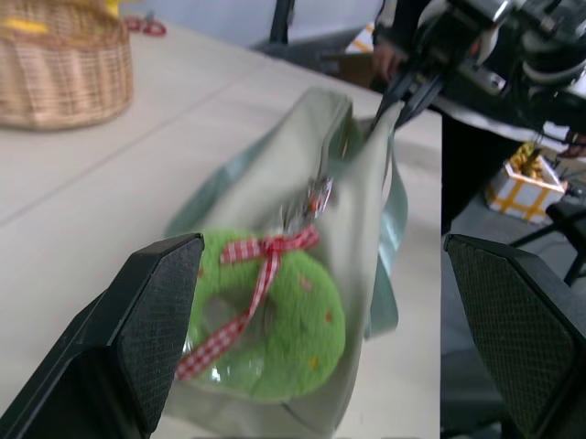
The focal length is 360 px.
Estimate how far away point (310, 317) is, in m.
0.128
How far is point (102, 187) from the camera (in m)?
0.354
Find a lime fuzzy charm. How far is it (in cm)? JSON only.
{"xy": [273, 349], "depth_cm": 13.2}
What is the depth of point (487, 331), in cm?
8.1
